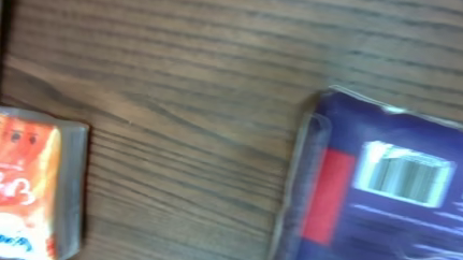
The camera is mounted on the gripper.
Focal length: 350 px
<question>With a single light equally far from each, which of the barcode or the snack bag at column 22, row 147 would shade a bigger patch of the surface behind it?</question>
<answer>the snack bag</answer>
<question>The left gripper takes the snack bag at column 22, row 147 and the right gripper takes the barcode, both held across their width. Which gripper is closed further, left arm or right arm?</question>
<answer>right arm</answer>
